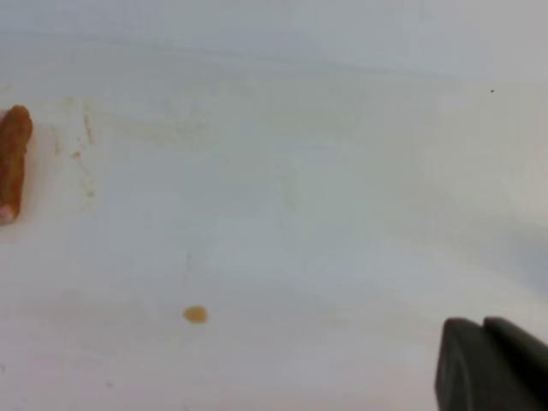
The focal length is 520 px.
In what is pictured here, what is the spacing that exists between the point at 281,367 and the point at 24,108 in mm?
291

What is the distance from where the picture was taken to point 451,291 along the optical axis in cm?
34.5

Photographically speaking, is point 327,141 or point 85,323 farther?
point 327,141

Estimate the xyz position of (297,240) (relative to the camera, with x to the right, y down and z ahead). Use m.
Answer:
(0.023, 0.013, 0.361)

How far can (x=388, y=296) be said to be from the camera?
33.4 centimetres

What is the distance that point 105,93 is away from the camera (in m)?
0.466

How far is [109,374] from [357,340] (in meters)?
0.139

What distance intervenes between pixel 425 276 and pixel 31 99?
34.8 cm

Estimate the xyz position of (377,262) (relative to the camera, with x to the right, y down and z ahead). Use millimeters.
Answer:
(77, 28, 355)

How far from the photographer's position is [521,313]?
0.339 m

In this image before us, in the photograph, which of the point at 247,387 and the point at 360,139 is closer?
the point at 247,387

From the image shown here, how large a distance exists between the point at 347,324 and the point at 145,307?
12.0cm

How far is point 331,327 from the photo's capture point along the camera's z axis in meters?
0.310

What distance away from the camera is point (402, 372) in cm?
29.4

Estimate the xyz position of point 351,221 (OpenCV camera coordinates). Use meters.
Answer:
(0.064, 0.000, 0.383)

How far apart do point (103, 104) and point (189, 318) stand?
23.8cm

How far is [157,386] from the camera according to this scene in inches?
10.60

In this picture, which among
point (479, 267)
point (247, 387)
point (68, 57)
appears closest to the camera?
point (247, 387)

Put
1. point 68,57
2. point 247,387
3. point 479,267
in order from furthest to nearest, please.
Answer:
point 68,57 > point 479,267 > point 247,387

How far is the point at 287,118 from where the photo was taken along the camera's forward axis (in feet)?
1.559

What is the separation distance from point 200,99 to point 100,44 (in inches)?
5.45

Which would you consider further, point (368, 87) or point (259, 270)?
point (368, 87)

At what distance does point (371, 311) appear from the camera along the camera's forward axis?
32.3 centimetres
